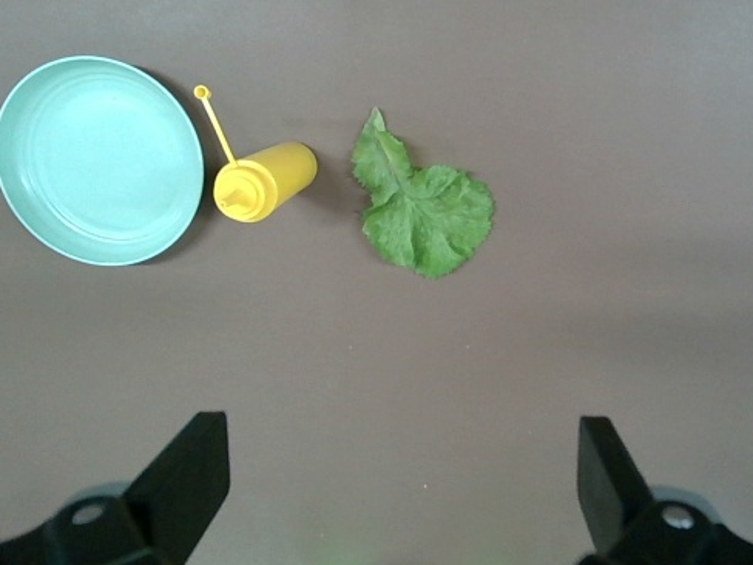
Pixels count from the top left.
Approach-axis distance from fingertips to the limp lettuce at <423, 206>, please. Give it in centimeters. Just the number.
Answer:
41.3
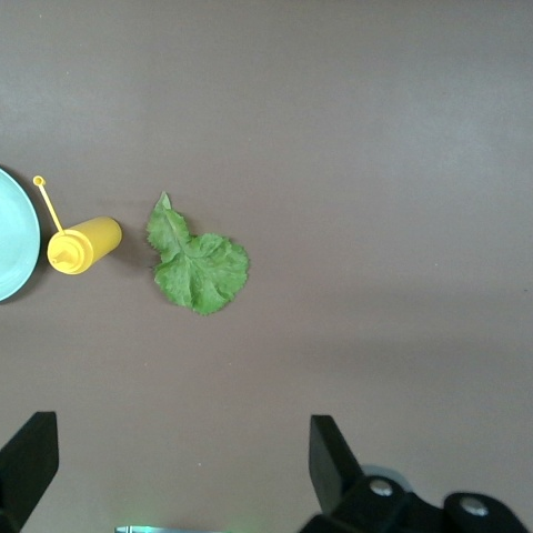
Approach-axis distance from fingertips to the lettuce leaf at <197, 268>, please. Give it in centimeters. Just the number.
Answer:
41.5
